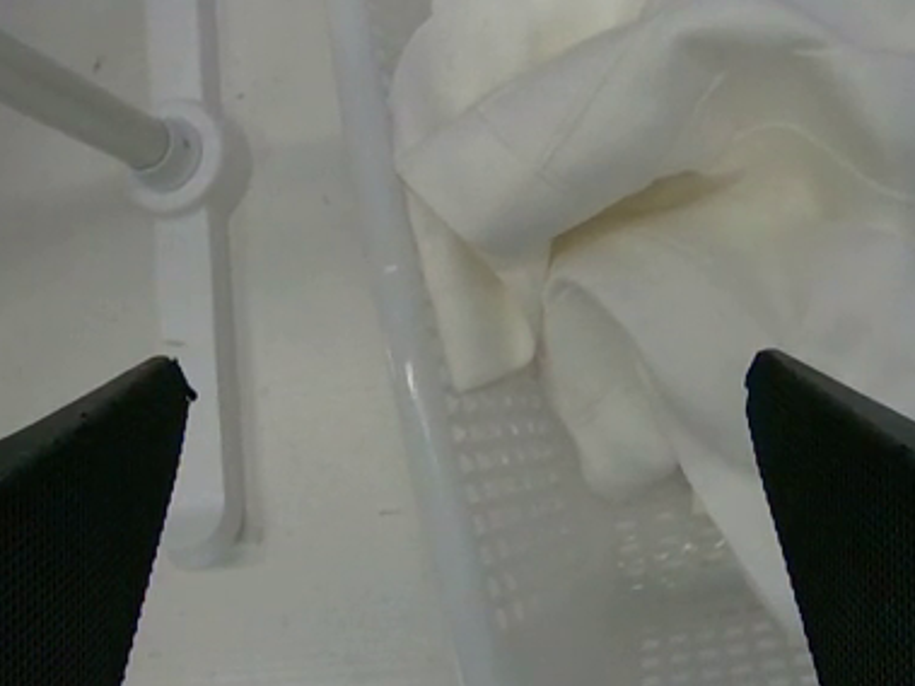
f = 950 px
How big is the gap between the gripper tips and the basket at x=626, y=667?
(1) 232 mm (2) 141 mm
1
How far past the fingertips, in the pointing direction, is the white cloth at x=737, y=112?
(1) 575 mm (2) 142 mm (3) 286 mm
2
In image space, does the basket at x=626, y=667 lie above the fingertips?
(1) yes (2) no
2
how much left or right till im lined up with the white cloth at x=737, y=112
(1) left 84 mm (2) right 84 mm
2
